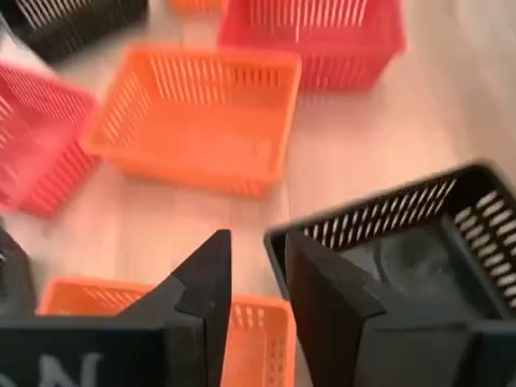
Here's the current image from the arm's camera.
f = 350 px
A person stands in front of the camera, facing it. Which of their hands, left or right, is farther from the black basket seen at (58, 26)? Left
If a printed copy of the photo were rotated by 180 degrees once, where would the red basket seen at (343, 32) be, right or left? Left
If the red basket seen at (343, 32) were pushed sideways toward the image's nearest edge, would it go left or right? Right
